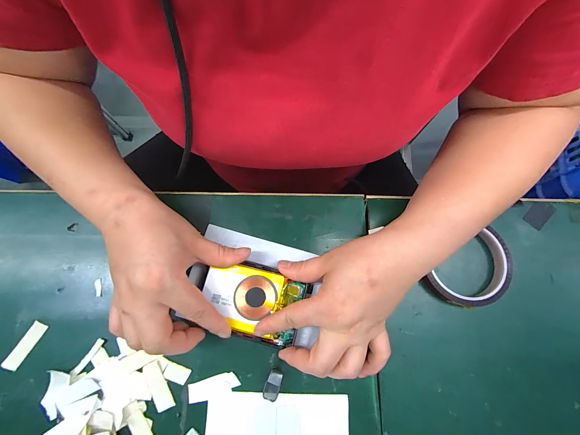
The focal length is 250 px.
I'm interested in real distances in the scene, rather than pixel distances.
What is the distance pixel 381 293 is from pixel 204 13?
0.745 feet

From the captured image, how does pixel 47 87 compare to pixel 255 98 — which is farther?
pixel 47 87

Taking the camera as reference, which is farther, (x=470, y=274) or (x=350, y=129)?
(x=470, y=274)

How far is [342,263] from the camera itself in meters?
0.212

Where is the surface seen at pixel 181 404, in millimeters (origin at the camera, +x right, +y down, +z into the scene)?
(-102, 177, 239)

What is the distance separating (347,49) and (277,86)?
5.3 cm

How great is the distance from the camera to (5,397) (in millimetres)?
242

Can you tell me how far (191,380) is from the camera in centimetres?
24.4

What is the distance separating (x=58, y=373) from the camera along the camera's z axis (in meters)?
0.236

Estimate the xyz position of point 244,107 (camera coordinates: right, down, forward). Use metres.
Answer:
(-0.036, -0.087, 0.199)

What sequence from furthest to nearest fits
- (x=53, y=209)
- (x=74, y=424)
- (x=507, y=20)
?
1. (x=53, y=209)
2. (x=74, y=424)
3. (x=507, y=20)

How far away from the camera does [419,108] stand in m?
0.202

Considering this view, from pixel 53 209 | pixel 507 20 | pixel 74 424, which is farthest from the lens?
pixel 53 209

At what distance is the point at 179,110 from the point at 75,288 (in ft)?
0.720

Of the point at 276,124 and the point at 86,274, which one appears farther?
the point at 86,274

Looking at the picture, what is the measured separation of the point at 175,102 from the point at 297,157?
0.111 meters

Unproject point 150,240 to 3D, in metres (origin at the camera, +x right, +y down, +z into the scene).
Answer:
(-0.111, 0.019, 0.202)

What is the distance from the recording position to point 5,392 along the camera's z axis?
0.797 feet

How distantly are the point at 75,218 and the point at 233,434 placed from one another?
27.9 cm

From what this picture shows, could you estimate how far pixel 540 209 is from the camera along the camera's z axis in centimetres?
29.5

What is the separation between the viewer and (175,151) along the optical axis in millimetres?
510

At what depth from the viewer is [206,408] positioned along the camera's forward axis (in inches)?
9.37

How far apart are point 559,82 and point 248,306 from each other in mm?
313
